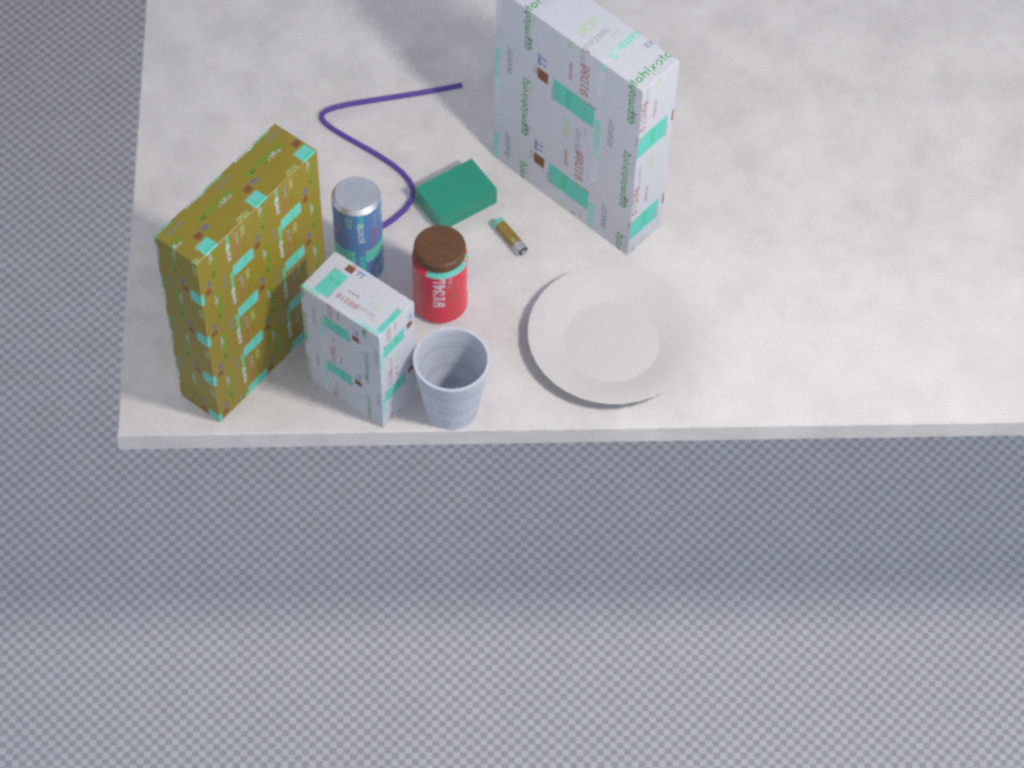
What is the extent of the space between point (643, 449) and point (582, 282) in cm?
90.9

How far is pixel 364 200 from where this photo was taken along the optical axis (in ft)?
8.68

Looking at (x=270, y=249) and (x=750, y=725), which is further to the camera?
(x=750, y=725)

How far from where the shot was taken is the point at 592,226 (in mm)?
2789

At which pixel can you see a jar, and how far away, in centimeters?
(440, 274), 264.4 centimeters

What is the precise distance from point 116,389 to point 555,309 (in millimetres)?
1130

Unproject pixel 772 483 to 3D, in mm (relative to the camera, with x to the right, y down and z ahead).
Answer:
(376, 144, 3587)

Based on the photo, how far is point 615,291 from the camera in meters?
2.74

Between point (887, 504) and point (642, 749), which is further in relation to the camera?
point (887, 504)

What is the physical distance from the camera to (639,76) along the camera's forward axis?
100.24 inches

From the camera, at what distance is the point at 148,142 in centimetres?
285.1

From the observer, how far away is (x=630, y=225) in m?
2.73

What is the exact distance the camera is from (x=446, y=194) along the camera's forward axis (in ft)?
9.14

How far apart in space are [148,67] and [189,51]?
0.172 feet

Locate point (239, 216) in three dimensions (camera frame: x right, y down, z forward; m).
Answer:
(-0.267, -0.164, 2.438)

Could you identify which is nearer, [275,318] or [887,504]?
[275,318]

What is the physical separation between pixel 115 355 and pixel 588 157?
3.977ft

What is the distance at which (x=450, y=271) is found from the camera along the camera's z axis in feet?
8.67

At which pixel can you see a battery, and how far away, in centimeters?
(510,236), 277.1 centimeters
